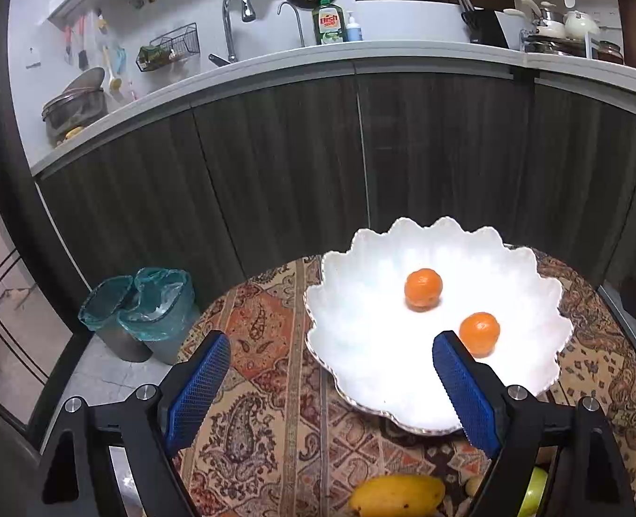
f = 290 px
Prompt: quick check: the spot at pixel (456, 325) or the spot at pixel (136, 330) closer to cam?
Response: That would be the spot at pixel (456, 325).

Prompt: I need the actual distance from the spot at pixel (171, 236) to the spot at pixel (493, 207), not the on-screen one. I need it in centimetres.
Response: Around 96.5 cm, point to point.

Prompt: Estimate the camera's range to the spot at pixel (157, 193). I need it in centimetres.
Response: Looks like 73.8 cm.

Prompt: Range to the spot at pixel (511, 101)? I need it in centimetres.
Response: Maybe 51.6 cm.

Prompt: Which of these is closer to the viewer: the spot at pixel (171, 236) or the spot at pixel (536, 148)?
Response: the spot at pixel (536, 148)

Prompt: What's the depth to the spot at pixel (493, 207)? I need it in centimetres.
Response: It's roughly 69.8 cm from the lens.

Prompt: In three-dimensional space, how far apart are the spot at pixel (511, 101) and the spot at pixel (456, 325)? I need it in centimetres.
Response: 60.4 cm

